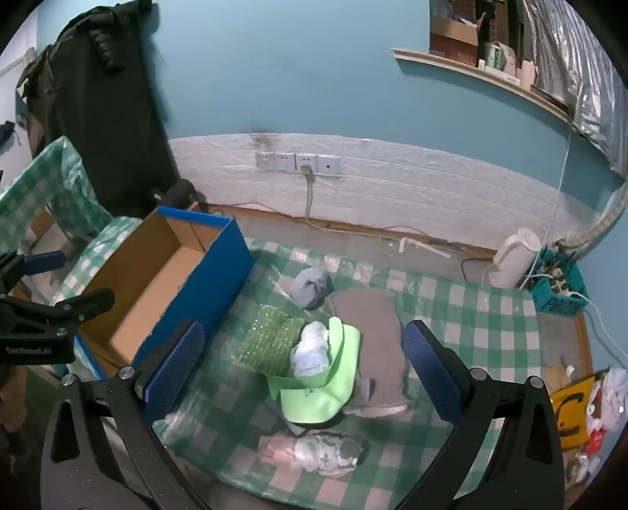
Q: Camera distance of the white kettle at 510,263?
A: Approximately 65.6 centimeters
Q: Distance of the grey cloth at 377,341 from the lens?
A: Approximately 30.7 centimeters
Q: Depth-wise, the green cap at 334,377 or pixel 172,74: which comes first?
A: The green cap at 334,377
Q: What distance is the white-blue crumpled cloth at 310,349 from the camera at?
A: Approximately 29.8 centimeters
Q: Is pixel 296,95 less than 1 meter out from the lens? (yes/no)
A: Yes
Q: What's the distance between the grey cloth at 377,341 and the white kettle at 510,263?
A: Approximately 75.8 centimeters
